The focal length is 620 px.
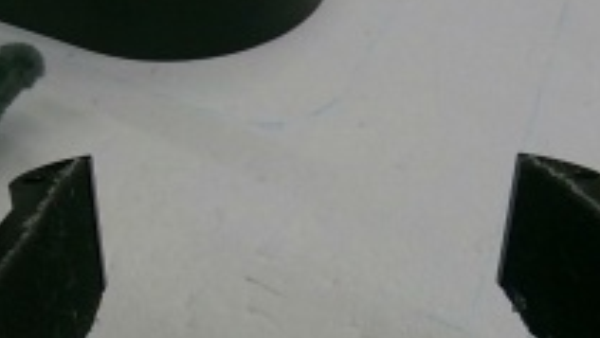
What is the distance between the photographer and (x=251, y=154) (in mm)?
223

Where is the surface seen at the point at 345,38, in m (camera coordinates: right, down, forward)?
(0.019, -0.056, 0.279)

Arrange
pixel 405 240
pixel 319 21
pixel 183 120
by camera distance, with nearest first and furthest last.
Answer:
pixel 405 240 → pixel 183 120 → pixel 319 21

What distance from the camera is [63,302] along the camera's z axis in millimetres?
90

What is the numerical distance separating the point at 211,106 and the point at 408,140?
75mm

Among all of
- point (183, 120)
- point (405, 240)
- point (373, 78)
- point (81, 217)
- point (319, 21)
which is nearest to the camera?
point (81, 217)

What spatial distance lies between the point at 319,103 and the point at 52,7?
0.385ft

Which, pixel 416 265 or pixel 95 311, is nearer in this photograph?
pixel 95 311

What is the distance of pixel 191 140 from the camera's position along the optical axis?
226mm

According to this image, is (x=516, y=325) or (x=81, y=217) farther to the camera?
(x=516, y=325)

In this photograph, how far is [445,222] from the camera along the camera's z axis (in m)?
0.206

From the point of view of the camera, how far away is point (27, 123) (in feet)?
0.747

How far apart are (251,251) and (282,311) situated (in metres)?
0.024

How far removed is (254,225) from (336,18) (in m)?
0.128

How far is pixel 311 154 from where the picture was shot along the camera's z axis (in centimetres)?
22.5

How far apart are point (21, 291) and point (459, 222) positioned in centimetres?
15.7

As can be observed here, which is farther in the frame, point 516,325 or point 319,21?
point 319,21

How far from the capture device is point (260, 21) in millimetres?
263

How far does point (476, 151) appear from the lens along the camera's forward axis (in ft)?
0.761

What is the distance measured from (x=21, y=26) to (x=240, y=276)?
16.6 cm

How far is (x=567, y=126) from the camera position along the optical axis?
245 millimetres

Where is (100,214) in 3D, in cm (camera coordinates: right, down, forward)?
(-6.5, 1.5, 19.8)

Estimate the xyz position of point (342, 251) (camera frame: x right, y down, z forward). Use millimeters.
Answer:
(13, 26, 195)
